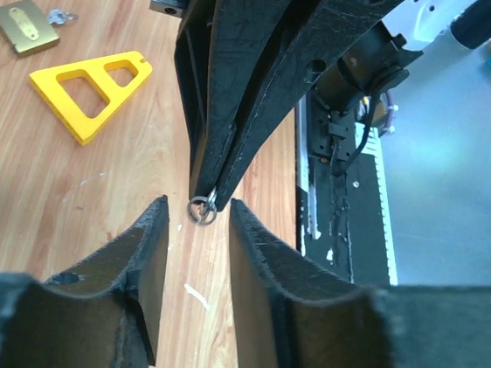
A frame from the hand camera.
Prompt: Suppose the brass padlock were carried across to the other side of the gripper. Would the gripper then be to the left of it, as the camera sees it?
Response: yes

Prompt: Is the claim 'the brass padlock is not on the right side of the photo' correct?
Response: yes

